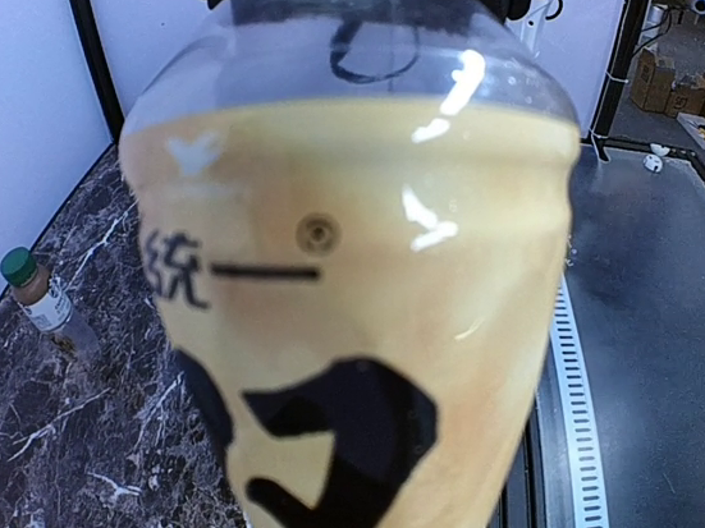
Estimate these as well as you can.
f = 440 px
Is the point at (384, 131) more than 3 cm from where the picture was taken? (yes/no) yes
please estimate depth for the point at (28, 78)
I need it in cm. 57.3 cm
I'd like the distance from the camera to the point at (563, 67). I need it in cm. 67.5 cm
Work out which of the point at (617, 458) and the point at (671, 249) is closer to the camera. the point at (617, 458)
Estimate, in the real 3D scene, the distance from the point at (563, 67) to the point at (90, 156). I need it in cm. 94.6 cm
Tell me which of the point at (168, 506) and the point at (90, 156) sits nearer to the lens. the point at (168, 506)
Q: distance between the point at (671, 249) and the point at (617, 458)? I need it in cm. 37.3 cm
